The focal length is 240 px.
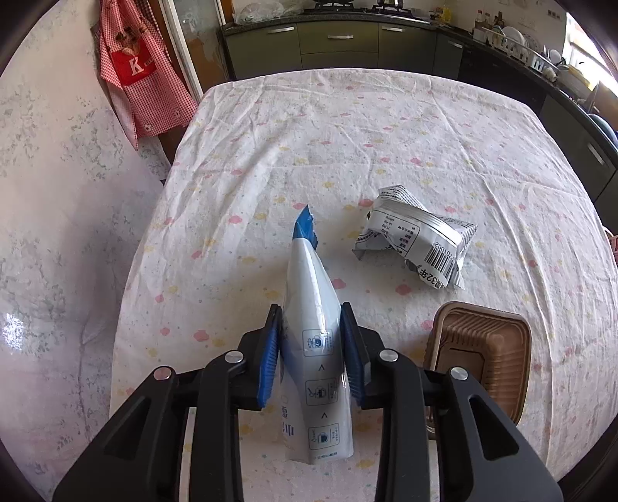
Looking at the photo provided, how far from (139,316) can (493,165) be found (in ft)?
1.170

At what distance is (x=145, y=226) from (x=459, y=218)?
0.981 m

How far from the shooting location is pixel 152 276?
0.156 m

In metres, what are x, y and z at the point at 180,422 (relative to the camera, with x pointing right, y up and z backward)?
(-0.043, -0.057, -0.057)

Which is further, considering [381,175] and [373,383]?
[381,175]

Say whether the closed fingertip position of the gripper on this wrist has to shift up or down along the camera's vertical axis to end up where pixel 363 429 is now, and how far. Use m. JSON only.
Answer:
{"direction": "down", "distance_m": 0.059}

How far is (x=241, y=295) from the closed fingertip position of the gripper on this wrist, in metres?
0.043

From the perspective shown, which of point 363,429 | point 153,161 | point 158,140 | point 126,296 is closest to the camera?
point 363,429

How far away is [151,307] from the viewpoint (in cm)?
14.4

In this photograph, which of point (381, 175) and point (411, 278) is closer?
point (411, 278)

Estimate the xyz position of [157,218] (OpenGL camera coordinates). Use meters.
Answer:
(-0.136, 0.033, -0.185)

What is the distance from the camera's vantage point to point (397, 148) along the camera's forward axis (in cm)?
19.9

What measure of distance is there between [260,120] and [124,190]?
73.7cm

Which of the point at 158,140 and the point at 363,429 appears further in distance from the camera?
the point at 158,140

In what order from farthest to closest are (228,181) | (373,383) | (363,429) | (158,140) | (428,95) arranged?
(158,140) → (428,95) → (228,181) → (363,429) → (373,383)

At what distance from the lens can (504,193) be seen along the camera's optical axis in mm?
163

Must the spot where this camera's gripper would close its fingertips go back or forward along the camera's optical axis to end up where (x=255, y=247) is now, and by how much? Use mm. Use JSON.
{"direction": "forward", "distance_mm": 29}

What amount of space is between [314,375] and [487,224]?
17.2 centimetres

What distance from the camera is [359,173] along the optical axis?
0.608 feet

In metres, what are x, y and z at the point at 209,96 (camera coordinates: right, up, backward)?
(-0.145, 0.237, -0.278)

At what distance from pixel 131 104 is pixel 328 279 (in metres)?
0.996

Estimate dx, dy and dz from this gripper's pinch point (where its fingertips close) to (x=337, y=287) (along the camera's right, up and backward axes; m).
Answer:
(0.019, 0.015, -0.010)

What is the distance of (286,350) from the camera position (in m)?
0.096

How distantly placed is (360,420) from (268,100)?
1.130 feet

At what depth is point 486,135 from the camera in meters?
0.212

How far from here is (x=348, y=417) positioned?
8.6 cm

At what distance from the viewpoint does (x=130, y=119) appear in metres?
0.628
